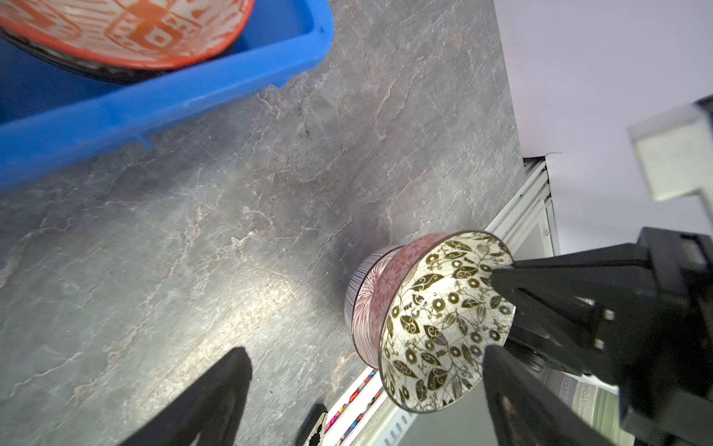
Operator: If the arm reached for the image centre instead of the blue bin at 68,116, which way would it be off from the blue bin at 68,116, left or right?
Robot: Right
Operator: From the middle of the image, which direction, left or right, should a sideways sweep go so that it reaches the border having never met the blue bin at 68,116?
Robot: Right
